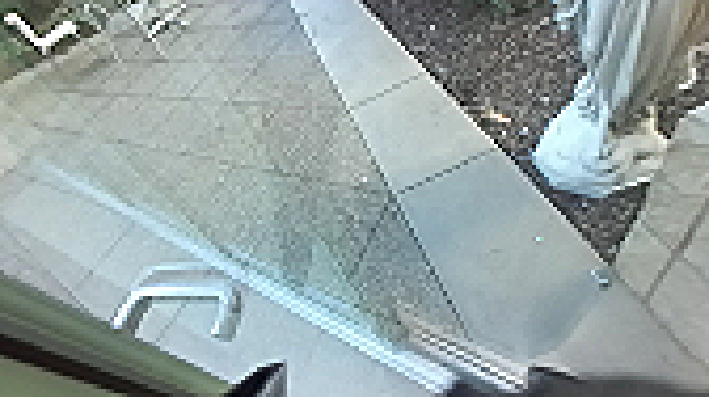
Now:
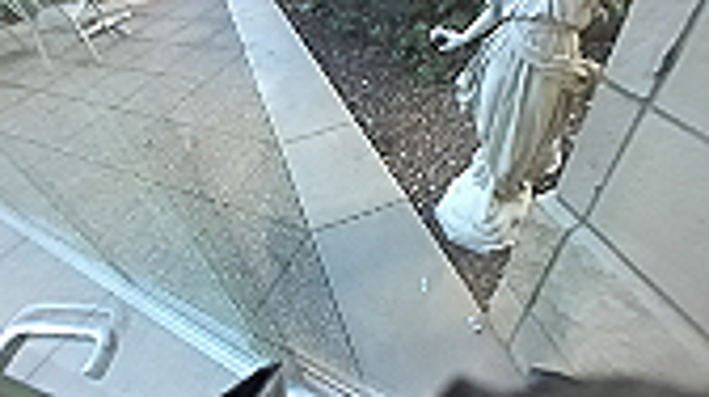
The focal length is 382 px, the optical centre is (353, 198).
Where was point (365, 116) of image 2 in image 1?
[436, 64]
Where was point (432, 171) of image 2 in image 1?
[523, 113]
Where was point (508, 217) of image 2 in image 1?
[631, 151]
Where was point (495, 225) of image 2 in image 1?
[616, 162]
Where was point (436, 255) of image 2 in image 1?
[542, 205]
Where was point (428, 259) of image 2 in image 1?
[532, 211]
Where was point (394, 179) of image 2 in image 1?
[479, 128]
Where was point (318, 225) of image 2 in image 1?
[400, 187]
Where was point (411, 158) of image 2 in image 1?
[496, 102]
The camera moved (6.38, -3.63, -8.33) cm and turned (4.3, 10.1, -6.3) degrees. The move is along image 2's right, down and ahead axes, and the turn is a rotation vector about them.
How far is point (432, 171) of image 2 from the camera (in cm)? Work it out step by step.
Same point in image 1: (523, 113)
Lens distortion: small
With the camera's turn undone = (523, 113) rotated by (-4.3, -10.1, 6.3) degrees = (452, 161)
Shift in x = 452 - 432 = 20 px
Pixels from centre = 452 - 353 = 99 px
Depth = (focal length * move right - pixels from centre * move ahead) / shift = (382 * 6.38 - 99 * (-8.33)) / 20 = (2437.16 - (-824.67)) / 20 = 3261.83 / 20 = 163.1 cm
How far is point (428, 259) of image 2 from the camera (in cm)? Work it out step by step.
Same point in image 1: (532, 211)
Lens distortion: small
With the camera's turn undone = (532, 211) rotated by (-4.3, -10.1, 6.3) degrees = (453, 253)
Shift in x = 453 - 428 = 25 px
Pixels from centre = 453 - 353 = 100 px
Depth = (focal length * move right - pixels from centre * move ahead) / shift = (382 * 6.38 - 100 * (-8.33)) / 25 = (2437.16 - (-833)) / 25 = 3270.16 / 25 = 130.8 cm
